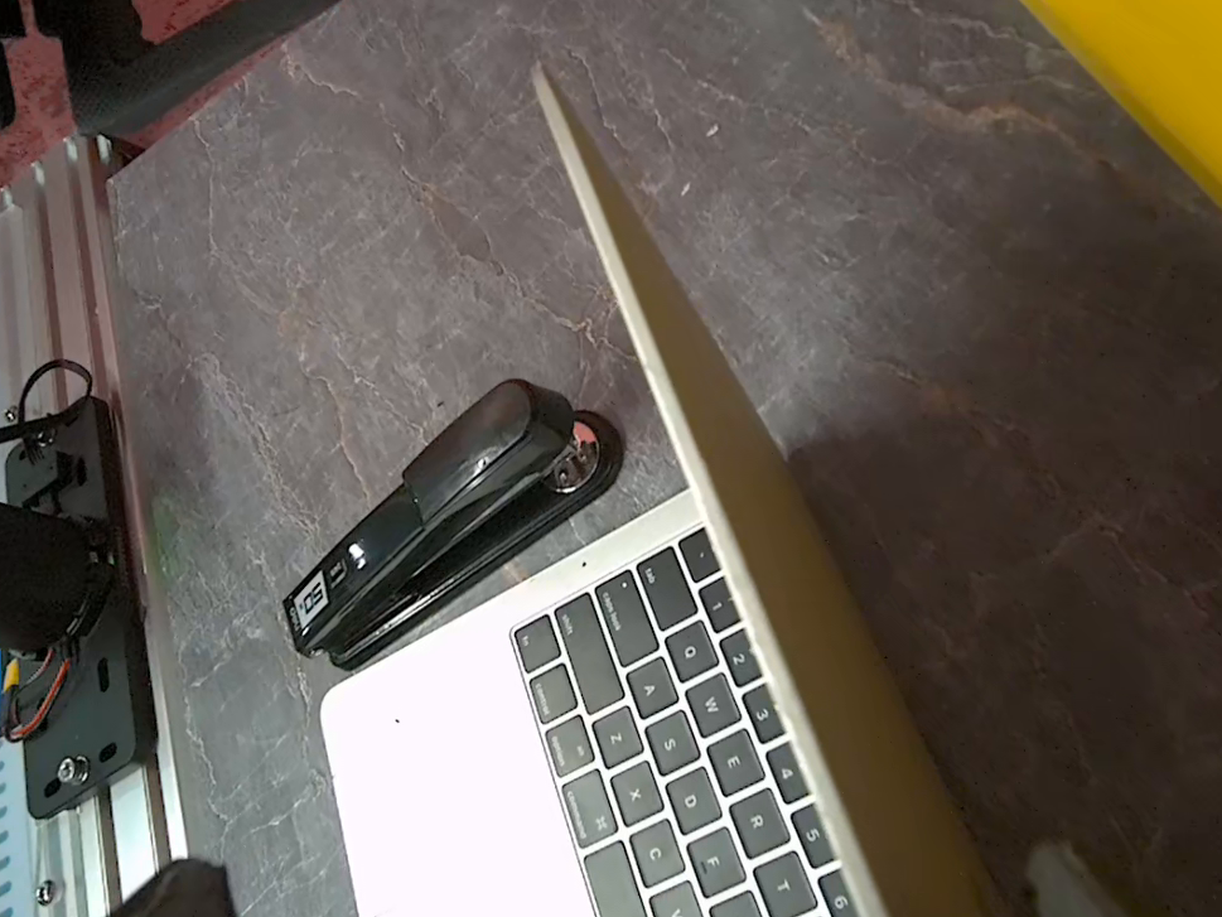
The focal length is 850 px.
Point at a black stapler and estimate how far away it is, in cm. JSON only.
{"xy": [521, 457], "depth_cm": 31.0}
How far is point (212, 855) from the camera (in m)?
0.371
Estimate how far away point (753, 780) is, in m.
0.292
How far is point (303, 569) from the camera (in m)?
0.400
